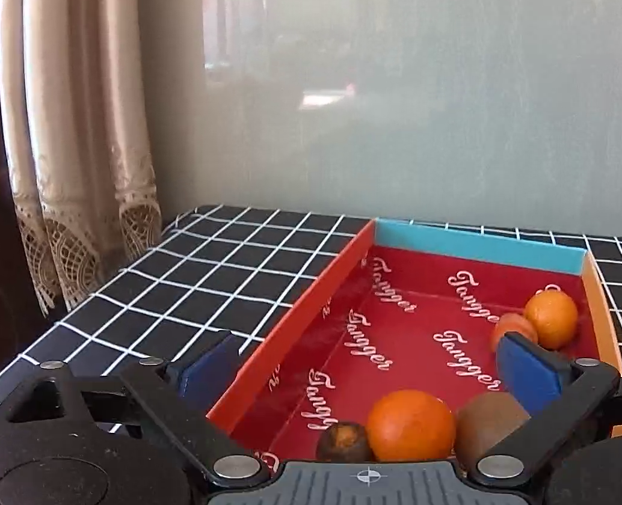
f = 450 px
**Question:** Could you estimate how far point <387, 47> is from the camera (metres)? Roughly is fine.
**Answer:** That's 0.46 m.

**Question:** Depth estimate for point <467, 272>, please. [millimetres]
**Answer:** Somewhere near 324 mm.

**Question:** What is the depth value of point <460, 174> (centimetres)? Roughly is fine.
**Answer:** Somewhere near 49 cm.

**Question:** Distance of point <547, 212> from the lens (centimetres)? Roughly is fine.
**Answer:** Somewhere near 47 cm.

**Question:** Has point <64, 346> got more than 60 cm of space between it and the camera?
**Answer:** No.

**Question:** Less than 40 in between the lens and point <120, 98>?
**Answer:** Yes.

